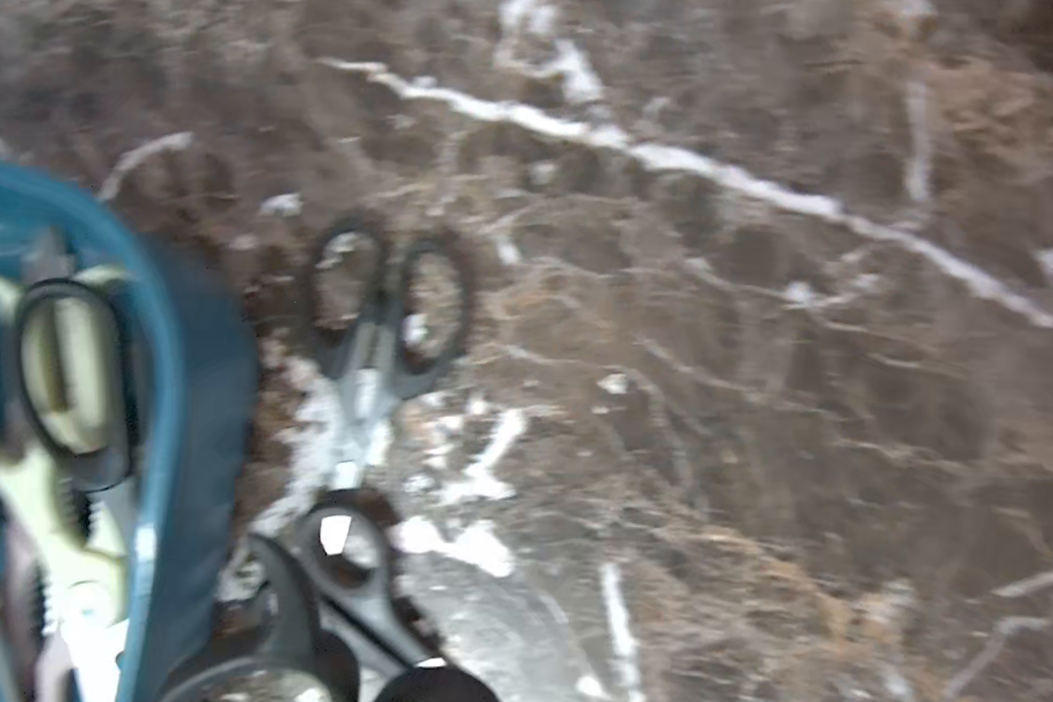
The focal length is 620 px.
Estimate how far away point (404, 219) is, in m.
0.213
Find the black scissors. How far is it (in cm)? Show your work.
Position in the image: (373, 366)
Edges: (313, 358), (467, 328)
Span in pixels = √((467 − 313)² + (358 − 328)²) = 157 px
Real span ≈ 5.4 cm
Depth = focal length × real span ÷ span in pixels = 620 × 5.4 ÷ 157 = 21.3 cm
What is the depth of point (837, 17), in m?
0.188
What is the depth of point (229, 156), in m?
0.219
